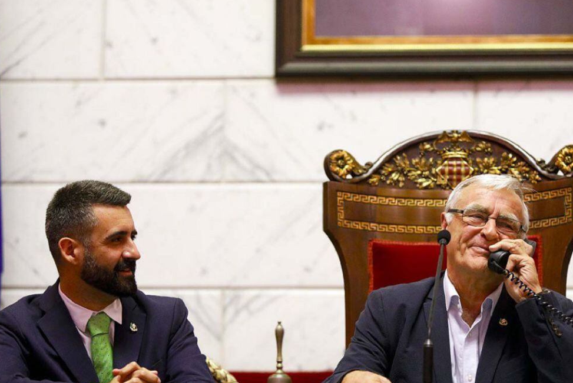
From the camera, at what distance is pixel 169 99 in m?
8.22

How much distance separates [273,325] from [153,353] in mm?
2558

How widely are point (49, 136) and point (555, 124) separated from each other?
246 centimetres

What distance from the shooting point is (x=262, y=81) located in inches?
322

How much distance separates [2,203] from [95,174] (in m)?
0.48

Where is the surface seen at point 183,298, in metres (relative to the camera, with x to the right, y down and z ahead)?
(-0.50, 0.52, 8.08)

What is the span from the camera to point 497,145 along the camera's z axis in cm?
640

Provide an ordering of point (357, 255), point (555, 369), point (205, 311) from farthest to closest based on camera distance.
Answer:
point (205, 311), point (357, 255), point (555, 369)

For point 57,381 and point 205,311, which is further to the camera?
point 205,311

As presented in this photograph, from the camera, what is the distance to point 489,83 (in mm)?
7988

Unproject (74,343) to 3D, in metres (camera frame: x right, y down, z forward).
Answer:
(-0.66, 0.47, 5.23)

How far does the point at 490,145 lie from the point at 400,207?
439mm

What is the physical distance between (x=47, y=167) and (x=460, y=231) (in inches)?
129

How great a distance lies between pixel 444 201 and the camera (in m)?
6.27

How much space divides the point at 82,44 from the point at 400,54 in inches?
62.8

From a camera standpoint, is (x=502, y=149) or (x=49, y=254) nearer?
(x=502, y=149)

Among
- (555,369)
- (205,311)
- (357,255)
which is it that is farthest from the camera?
(205,311)

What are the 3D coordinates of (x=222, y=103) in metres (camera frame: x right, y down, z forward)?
(-0.31, -0.43, 8.19)

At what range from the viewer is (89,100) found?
827cm

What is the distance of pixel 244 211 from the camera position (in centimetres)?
809

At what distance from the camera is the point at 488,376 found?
5.08m

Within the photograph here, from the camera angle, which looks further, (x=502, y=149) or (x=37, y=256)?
(x=37, y=256)

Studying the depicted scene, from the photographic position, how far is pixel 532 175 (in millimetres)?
6331
